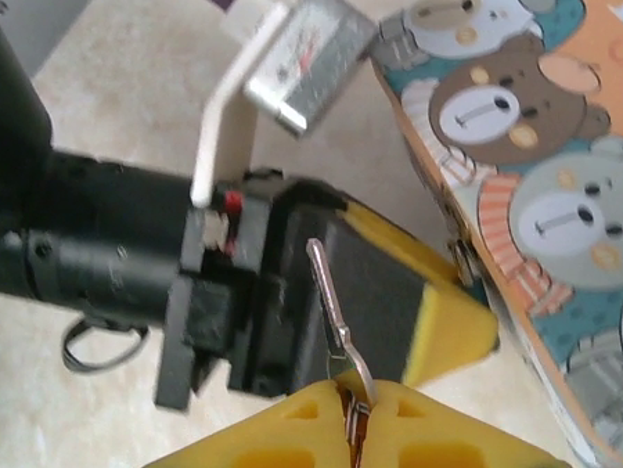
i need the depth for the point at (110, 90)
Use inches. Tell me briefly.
The distance between the lens and the point at (110, 90) is 19.7 inches.

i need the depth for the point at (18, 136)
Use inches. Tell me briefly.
The distance between the lens and the point at (18, 136) is 6.2 inches.

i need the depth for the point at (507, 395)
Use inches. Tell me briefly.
The distance between the lens and the point at (507, 395) is 9.1 inches.

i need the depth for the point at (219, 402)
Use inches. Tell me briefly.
The distance between the lens and the point at (219, 402) is 12.3 inches.

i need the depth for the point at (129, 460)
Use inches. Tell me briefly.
The distance between the lens and the point at (129, 460) is 13.1 inches.

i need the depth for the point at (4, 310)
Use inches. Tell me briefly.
The distance between the lens and the point at (4, 310) is 18.2 inches.

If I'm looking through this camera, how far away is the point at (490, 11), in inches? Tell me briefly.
The camera sees the point at (490, 11) at a depth of 7.7 inches.

